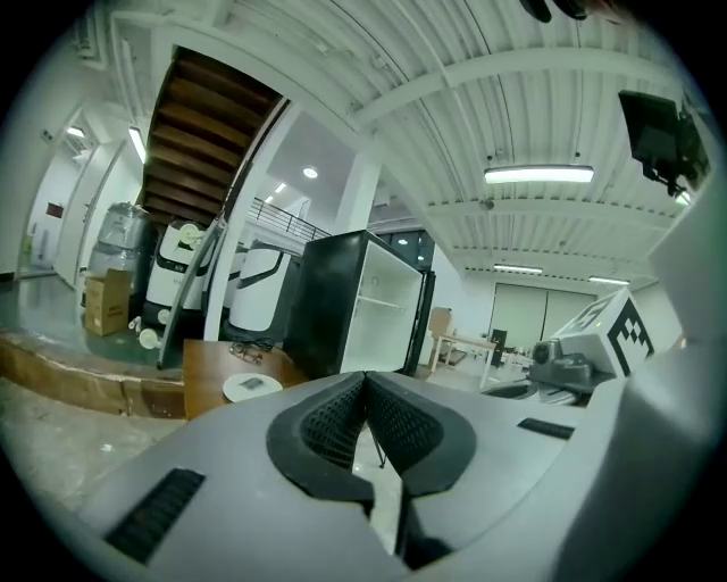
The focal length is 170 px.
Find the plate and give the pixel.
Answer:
(252, 387)

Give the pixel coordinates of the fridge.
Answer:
[365,306]

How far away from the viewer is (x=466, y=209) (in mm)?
3430
